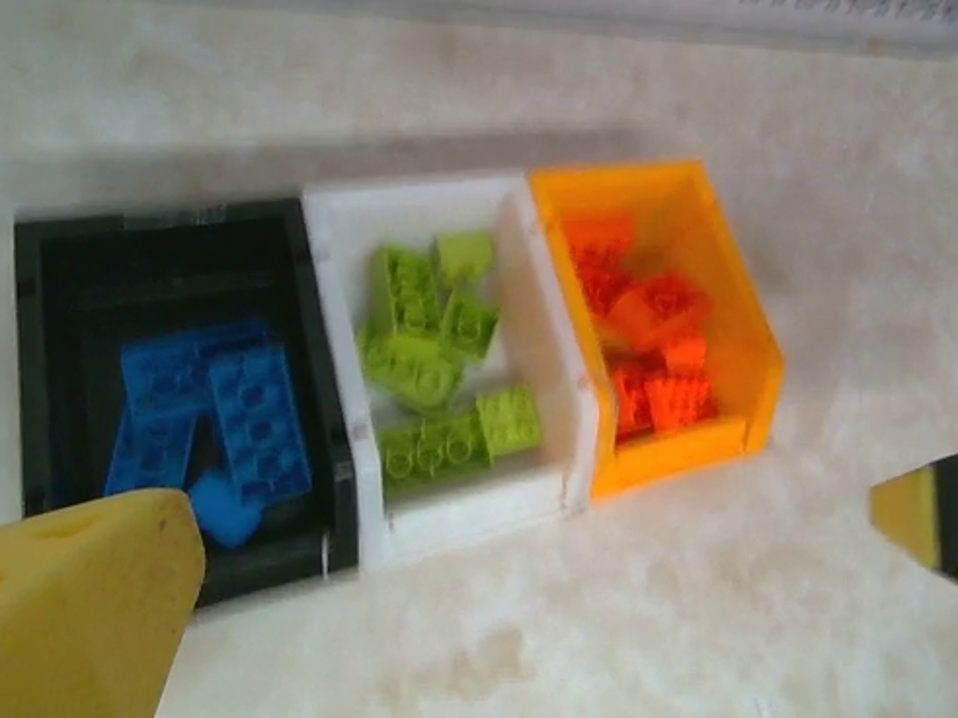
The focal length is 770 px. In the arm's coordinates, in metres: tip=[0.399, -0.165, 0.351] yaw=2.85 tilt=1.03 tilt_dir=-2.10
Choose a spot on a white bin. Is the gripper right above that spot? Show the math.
White bin: at (344, 367)
Going straight down, the gripper lands at: (318, 651)
Gap right in the picture ~ -0.015 m (as if seen from straight overhead; perspective puts the point's pixel right of the landing spot)
Gap up in the picture ~ 0.112 m
Picture right, in the arm's axes = (cos(yaw), sin(yaw)) = (cos(2.85), sin(2.85)) = (-0.958, 0.287)
Picture up, in the arm's axes = (-sin(yaw), cos(yaw)) = (-0.287, -0.958)
Move = gap right * picture right + gap up * picture up = -0.015 * (-0.958, 0.287) + 0.112 * (-0.287, -0.958) = (-0.018, -0.112) m
Target = tip + move = (0.399, -0.165) + (-0.018, -0.112) = (0.381, -0.277) m
Length of the move = sqrt((-0.018)**2 + (-0.112)**2) = 0.113 m
Lined up (within 0.02 m)? 0.113 >= 0.02, so no
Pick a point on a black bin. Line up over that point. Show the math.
Black bin: at (43, 367)
Going straight down, the gripper lands at: (318, 651)
Gap right in the picture ~ -0.131 m
Gap up in the picture ~ 0.095 m
Picture right, in the arm's axes = (cos(yaw), sin(yaw)) = (cos(2.85), sin(2.85)) = (-0.958, 0.287)
Picture up, in the arm's axes = (-sin(yaw), cos(yaw)) = (-0.287, -0.958)
Move = gap right * picture right + gap up * picture up = -0.131 * (-0.958, 0.287) + 0.095 * (-0.287, -0.958) = (0.098, -0.129) m
Target = tip + move = (0.399, -0.165) + (0.098, -0.129) = (0.497, -0.294) m
Length of the move = sqrt(0.098**2 + (-0.129)**2) = 0.162 m
Lined up before the move (within 0.02 m)? 0.162 >= 0.02, so no
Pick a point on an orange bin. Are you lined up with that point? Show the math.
Orange bin: at (736, 309)
Going straight down, the gripper lands at: (318, 651)
Gap right in the picture ~ 0.202 m
Gap up in the picture ~ 0.186 m
Picture right, in the arm's axes = (cos(yaw), sin(yaw)) = (cos(2.85), sin(2.85)) = (-0.958, 0.287)
Picture up, in the arm's axes = (-sin(yaw), cos(yaw)) = (-0.287, -0.958)
Move = gap right * picture right + gap up * picture up = 0.202 * (-0.958, 0.287) + 0.186 * (-0.287, -0.958) = (-0.247, -0.120) m
Target = tip + move = (0.399, -0.165) + (-0.247, -0.120) = (0.152, -0.285) m
Length of the move = sqrt((-0.247)**2 + (-0.120)**2) = 0.275 m
Lined up (within 0.02 m)? 0.275 >= 0.02, so no
